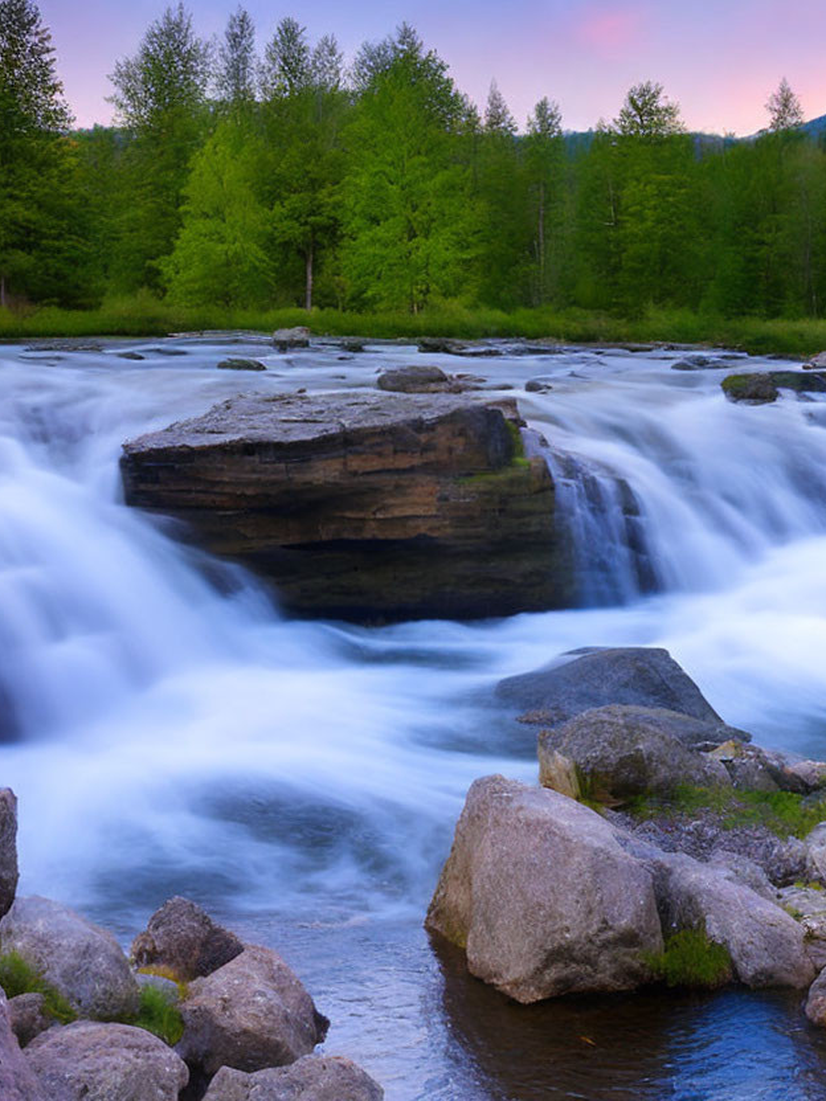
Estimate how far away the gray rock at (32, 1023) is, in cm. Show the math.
Endpoints: (16, 995), (38, 1035)
True span ≈ 18.5 cm
Apparent span = sqrt((38 - 16)^2 + (1035 - 995)^2) = 46 px
Focal length ≈ 1260 px
Depth = focal length * true span / apparent span = 1260 * 18.5 / 46 = 506.7 cm
